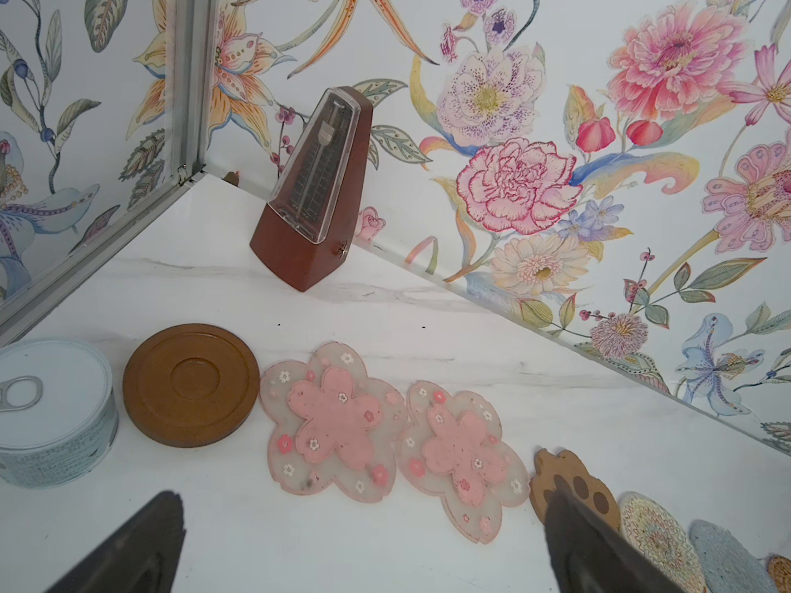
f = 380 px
**Question:** Is the can @ 38,410 less than 20 inches from the gripper's fingertips? (Y/N)
**Answer:** Y.

**Question:** What's the approach distance from the fingertips to the pink flower coaster @ 456,461 in inches?
**Answer:** 8

**Question:** What side-to-side motion aligns the claw with the pink flower coaster @ 456,461 in inches?
**Answer:** 4 right

